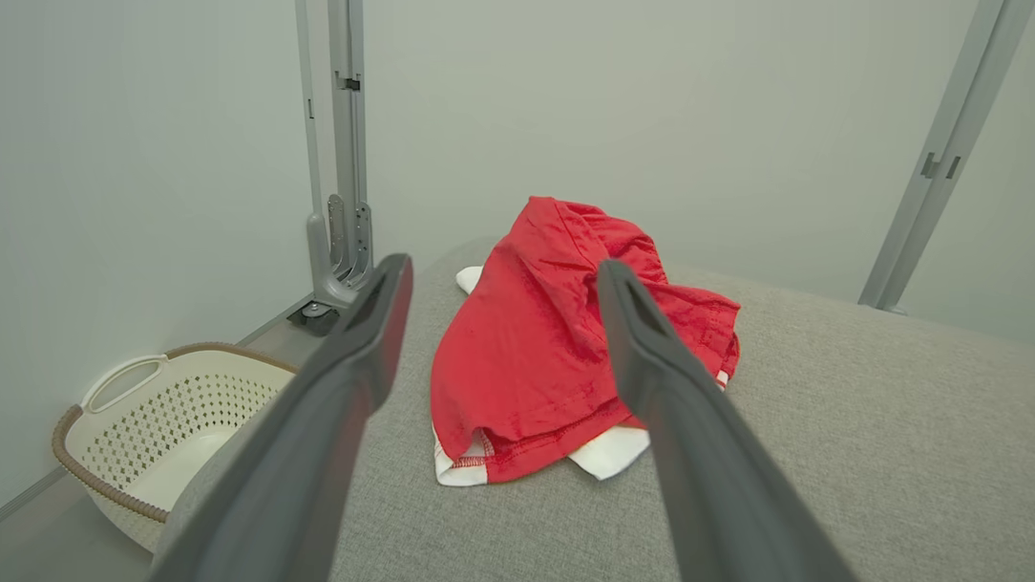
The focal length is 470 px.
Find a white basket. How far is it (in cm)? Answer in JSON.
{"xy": [136, 442], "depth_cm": 60.1}
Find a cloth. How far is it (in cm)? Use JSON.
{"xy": [526, 404], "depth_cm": 28.6}
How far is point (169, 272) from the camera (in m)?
0.61
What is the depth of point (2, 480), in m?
0.47
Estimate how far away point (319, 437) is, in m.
0.07
